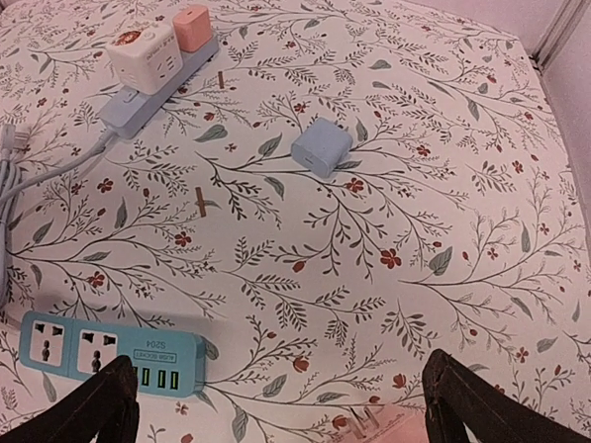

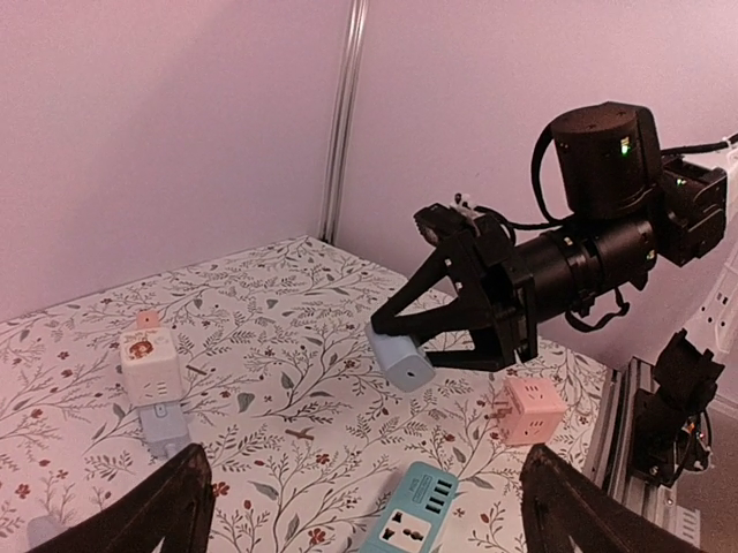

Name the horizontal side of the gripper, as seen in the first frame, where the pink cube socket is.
left
